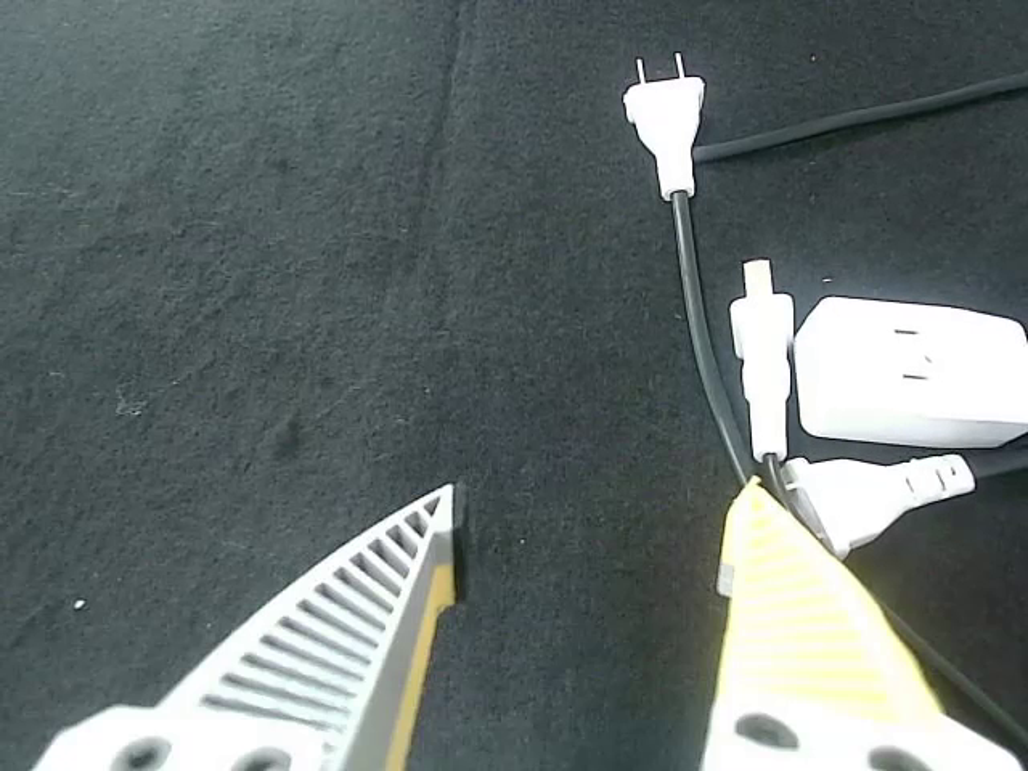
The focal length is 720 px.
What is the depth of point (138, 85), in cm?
28.7
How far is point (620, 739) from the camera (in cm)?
15.5
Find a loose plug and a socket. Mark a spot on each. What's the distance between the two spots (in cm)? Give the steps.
Loose plug: pixel (667, 113), depth ~ 23.3 cm
Socket: pixel (908, 376), depth ~ 16.6 cm
Gap across the image ~ 9.5 cm
Depth gap = 23.3 - 16.6 = 6.7 cm
Total distance = sqrt(gap across the image**2 + depth gap**2) = sqrt(9.5**2 + 6.7**2) = 11.6 cm
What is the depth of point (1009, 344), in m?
0.167
